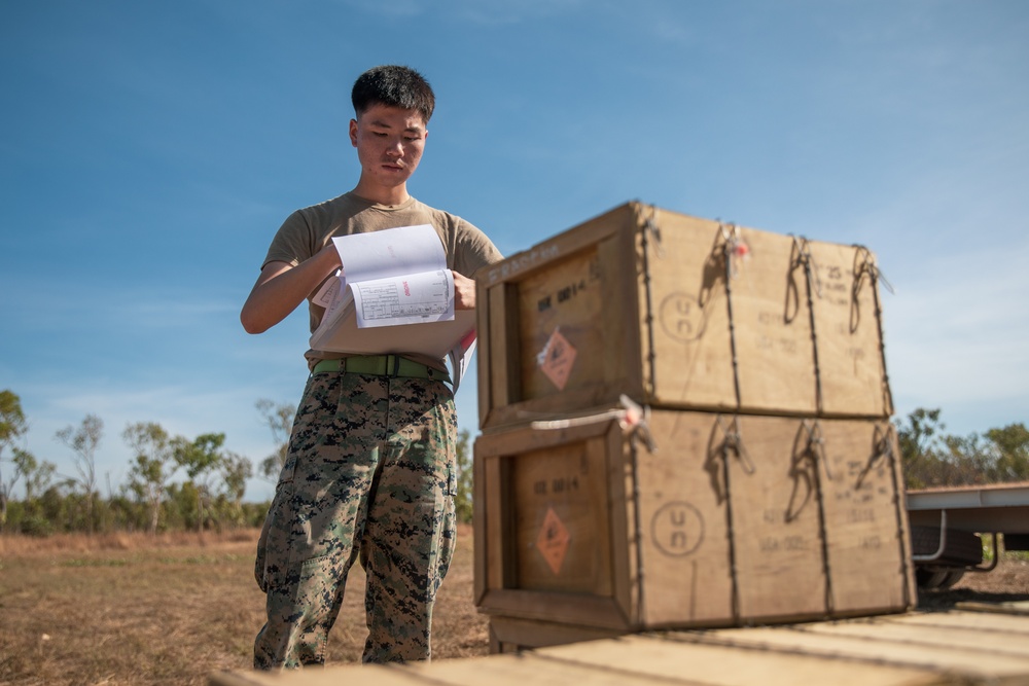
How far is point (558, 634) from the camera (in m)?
2.152
